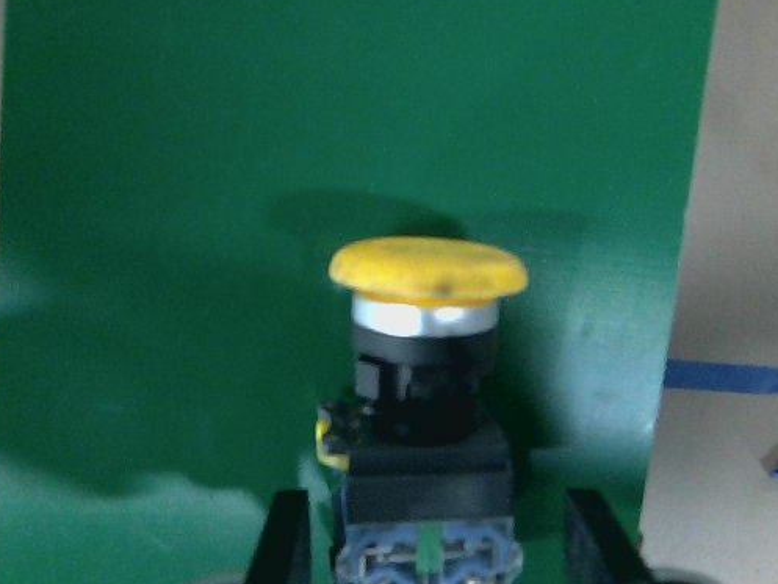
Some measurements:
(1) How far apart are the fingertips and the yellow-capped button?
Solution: Around 6.2 cm
